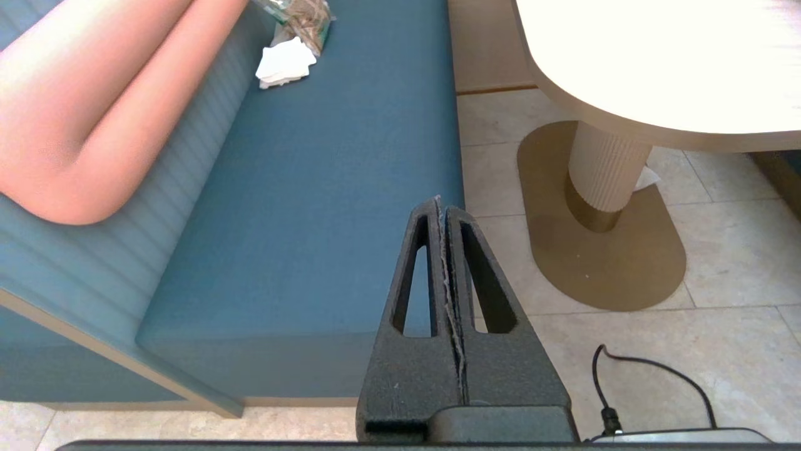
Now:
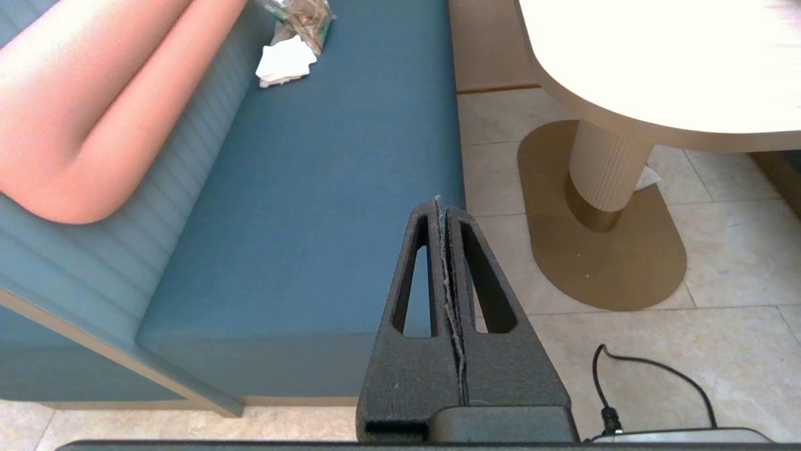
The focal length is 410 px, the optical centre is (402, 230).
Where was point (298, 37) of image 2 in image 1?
[297, 39]
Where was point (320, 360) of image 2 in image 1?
[320, 360]
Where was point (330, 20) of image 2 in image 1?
[329, 22]
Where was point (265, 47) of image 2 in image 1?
[265, 49]
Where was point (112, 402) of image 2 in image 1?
[112, 403]
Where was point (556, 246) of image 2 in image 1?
[555, 246]
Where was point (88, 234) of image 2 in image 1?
[88, 235]
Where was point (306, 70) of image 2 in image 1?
[306, 71]
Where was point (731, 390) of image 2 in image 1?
[730, 390]
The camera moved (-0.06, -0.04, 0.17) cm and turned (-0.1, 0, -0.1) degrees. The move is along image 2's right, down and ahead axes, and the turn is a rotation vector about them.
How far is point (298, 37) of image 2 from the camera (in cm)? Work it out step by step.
Match in image 1: (297, 39)
Lens distortion: small
Corrected for the turn = (297, 39) rotated by (0.1, 0, 0.1) degrees = (297, 38)
Shift in x = 297 - 298 = -1 px, too small to triangulate
Depth ≈ 111.3 cm
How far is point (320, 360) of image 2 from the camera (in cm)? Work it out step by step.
Match in image 1: (320, 360)
Lens distortion: small
Corrected for the turn = (320, 360) rotated by (0.1, 0, 0.1) degrees = (320, 359)
Shift in y = 359 - 360 = -1 px, too small to triangulate
Depth ≈ 72.5 cm
